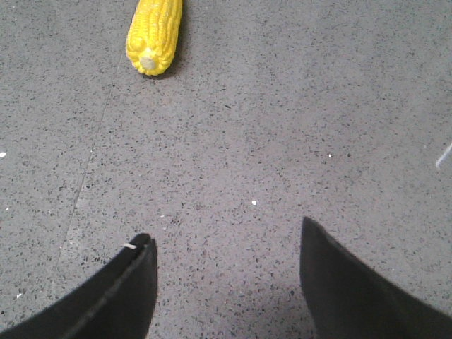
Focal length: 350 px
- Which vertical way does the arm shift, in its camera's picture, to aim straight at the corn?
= up
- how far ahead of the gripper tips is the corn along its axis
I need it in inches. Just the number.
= 10.4
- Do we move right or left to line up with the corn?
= left
